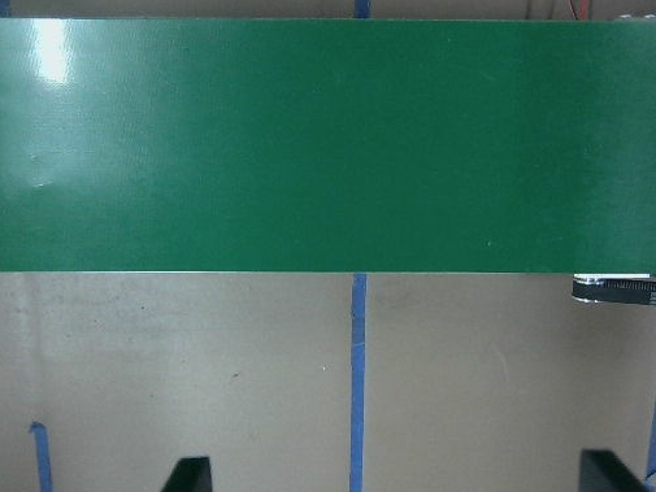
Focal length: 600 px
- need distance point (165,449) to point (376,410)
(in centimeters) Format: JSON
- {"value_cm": 16.9}
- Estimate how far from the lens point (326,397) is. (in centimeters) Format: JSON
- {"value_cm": 46.8}
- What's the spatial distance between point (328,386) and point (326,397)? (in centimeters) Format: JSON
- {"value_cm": 1.0}
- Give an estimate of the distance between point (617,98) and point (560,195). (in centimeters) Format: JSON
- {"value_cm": 6.4}
